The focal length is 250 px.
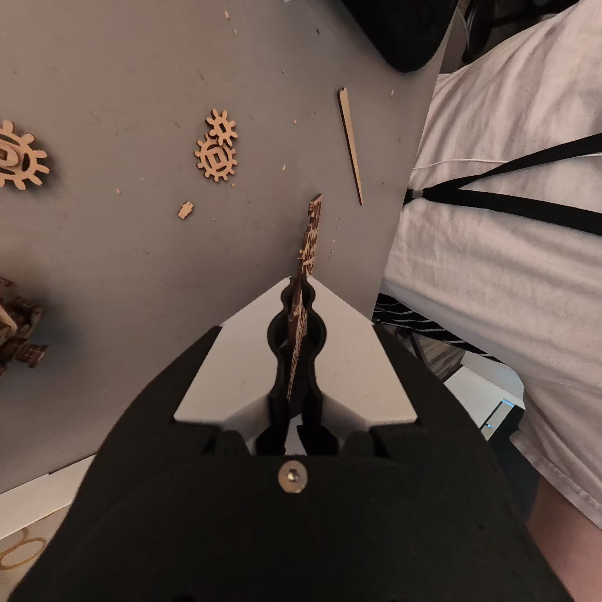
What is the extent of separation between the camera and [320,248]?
0.27 m

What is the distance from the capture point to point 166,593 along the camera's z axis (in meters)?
0.04

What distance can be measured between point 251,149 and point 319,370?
0.18m

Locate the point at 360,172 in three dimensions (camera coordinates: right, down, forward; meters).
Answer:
(0.062, -0.133, 0.262)

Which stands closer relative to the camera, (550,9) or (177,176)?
(177,176)

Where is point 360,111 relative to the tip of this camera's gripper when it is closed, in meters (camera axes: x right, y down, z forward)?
(0.054, -0.158, 0.078)

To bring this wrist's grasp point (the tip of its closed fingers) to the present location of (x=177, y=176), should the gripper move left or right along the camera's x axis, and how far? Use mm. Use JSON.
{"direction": "left", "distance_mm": 81}

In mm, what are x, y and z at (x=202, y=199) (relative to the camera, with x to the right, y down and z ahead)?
(-71, -73, 183)

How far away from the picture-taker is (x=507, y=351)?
30.9 cm

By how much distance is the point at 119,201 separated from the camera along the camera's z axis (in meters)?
0.15

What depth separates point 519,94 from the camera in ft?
0.80

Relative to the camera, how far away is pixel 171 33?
0.452 ft

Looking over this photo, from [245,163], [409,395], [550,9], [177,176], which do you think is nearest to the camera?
[409,395]

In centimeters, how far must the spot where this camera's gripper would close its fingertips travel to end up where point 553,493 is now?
40.3

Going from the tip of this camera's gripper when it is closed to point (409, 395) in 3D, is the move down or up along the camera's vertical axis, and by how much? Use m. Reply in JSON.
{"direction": "down", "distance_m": 0.041}

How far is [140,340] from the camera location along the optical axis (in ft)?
0.65

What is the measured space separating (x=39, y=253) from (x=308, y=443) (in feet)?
1.23

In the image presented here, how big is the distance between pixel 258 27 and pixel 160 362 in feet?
0.82

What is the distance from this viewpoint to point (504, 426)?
1553mm

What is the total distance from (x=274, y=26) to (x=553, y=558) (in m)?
0.55

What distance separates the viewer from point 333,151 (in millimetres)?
232

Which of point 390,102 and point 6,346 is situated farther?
point 390,102

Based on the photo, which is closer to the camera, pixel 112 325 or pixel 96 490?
pixel 96 490

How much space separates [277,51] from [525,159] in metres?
0.24

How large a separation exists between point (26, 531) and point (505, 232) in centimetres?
51.3

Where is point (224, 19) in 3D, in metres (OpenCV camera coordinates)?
(-0.045, -0.165, 0.148)

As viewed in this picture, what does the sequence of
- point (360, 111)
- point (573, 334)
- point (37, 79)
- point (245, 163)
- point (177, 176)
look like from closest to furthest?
point (37, 79) < point (177, 176) < point (245, 163) < point (360, 111) < point (573, 334)
